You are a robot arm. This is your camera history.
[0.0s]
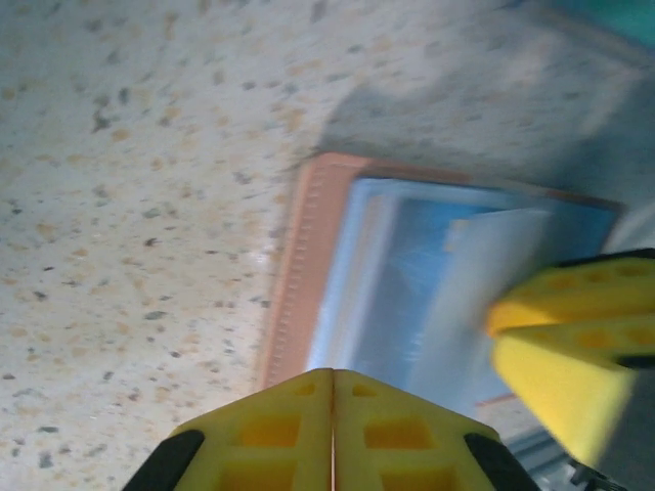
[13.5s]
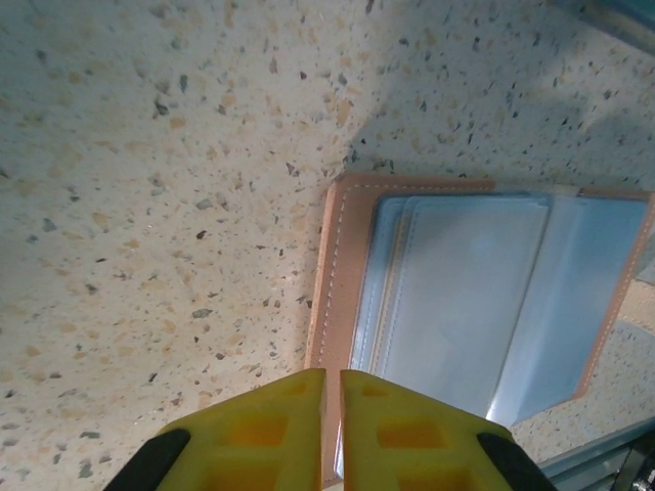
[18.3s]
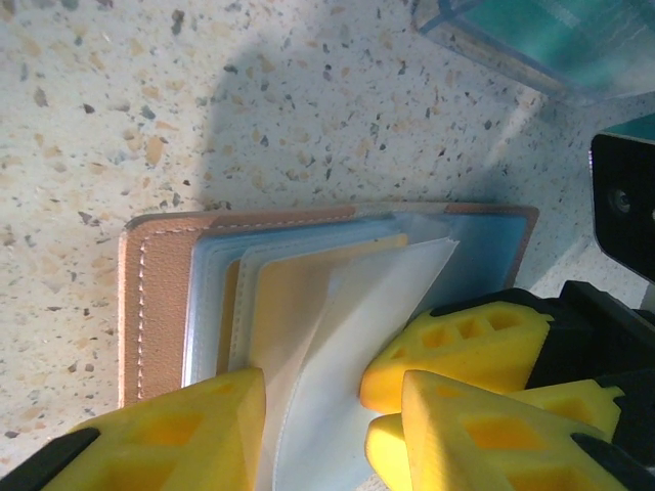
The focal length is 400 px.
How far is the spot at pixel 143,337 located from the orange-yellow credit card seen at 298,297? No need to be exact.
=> The estimated distance from the orange-yellow credit card seen at 298,297 to the spot at pixel 143,337 is 4 cm.
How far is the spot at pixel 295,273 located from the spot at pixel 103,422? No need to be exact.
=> From the spot at pixel 295,273 to the spot at pixel 103,422 it is 5 cm.
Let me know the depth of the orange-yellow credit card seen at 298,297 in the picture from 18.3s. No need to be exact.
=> The distance between the camera and the orange-yellow credit card seen at 298,297 in the picture from 18.3s comes out to 9 cm.
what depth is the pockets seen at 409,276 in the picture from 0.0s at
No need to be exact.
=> Measured from the camera, the pockets seen at 409,276 in the picture from 0.0s is 13 cm away.
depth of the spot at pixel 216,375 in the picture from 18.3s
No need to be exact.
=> The depth of the spot at pixel 216,375 in the picture from 18.3s is 8 cm.
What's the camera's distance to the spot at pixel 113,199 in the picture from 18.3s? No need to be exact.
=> From the lens, the spot at pixel 113,199 in the picture from 18.3s is about 8 cm away.
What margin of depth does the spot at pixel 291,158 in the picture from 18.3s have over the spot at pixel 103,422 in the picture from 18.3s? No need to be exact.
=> The depth offset of the spot at pixel 291,158 in the picture from 18.3s relative to the spot at pixel 103,422 in the picture from 18.3s is 3 cm.
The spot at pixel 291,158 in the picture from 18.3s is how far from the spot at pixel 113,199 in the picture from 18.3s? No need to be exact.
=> Measured point to point, the spot at pixel 113,199 in the picture from 18.3s and the spot at pixel 291,158 in the picture from 18.3s are 4 cm apart.
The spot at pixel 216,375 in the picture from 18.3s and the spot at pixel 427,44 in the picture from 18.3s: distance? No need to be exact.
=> The direct distance between the spot at pixel 216,375 in the picture from 18.3s and the spot at pixel 427,44 in the picture from 18.3s works out to 10 cm.
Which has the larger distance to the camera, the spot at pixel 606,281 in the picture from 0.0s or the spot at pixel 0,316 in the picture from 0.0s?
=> Measured from the camera, the farther of the spot at pixel 606,281 in the picture from 0.0s and the spot at pixel 0,316 in the picture from 0.0s is the spot at pixel 606,281 in the picture from 0.0s.
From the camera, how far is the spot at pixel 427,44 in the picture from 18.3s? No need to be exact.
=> From the lens, the spot at pixel 427,44 in the picture from 18.3s is about 11 cm away.
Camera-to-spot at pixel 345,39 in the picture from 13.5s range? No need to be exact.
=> Looking through the camera, the spot at pixel 345,39 in the picture from 13.5s is about 9 cm away.
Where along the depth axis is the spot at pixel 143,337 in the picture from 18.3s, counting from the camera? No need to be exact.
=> The spot at pixel 143,337 in the picture from 18.3s sits 9 cm from the camera.
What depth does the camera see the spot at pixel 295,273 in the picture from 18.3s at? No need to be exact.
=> The distance between the lens and the spot at pixel 295,273 in the picture from 18.3s is 9 cm.
